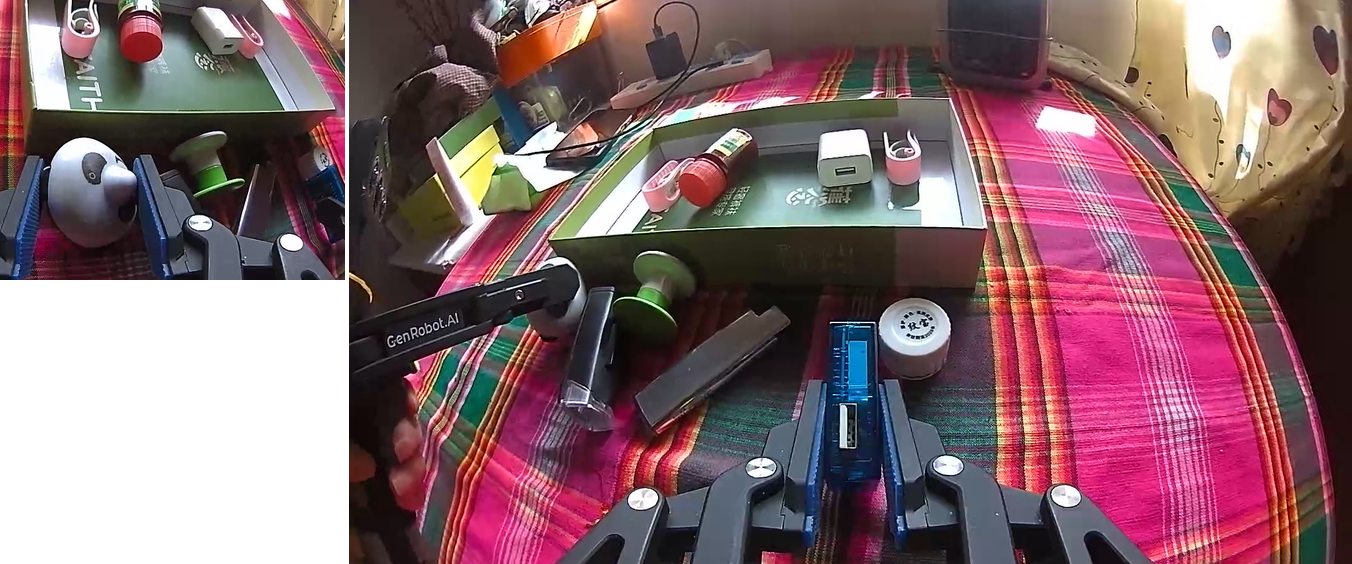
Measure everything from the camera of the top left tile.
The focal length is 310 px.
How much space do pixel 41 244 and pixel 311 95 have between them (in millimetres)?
245

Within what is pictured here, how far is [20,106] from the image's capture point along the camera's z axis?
0.489 feet

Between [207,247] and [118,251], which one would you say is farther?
[118,251]

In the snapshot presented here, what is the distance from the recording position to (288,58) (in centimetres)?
28.1

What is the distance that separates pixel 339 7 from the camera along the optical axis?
554mm

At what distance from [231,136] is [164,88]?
5.5cm

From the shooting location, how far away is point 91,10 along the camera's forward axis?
187mm

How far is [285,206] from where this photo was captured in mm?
208

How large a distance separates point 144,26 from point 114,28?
40mm

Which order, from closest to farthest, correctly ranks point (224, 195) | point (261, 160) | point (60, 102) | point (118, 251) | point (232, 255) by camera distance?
1. point (232, 255)
2. point (118, 251)
3. point (60, 102)
4. point (224, 195)
5. point (261, 160)

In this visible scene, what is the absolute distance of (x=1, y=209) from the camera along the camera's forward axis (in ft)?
0.261

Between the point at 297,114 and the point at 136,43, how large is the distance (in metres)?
0.123

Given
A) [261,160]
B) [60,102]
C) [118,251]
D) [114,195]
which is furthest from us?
[261,160]

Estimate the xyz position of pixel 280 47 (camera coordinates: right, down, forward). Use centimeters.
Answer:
(11.1, -8.4, 28.7)

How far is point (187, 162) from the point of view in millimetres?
164

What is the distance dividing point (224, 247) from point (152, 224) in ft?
0.074

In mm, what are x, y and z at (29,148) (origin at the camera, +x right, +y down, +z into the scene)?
(-67, 5, 135)

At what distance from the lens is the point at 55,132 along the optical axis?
0.128 metres

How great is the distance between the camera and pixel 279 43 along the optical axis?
0.286 meters

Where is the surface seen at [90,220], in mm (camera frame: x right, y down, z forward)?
(-28, 30, 106)

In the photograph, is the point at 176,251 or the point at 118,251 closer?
the point at 176,251

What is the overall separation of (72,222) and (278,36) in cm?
26.4

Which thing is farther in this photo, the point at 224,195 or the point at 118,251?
the point at 224,195
